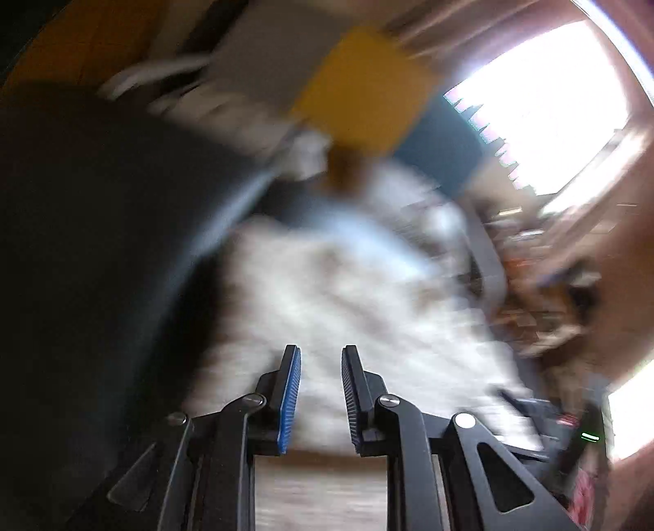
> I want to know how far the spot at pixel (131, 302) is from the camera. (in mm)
116 mm
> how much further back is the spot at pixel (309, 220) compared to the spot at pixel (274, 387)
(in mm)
188 mm
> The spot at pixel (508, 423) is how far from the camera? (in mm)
139 mm
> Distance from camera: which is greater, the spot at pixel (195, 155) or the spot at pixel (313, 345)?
The spot at pixel (195, 155)
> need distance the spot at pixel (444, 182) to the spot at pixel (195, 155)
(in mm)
937 mm
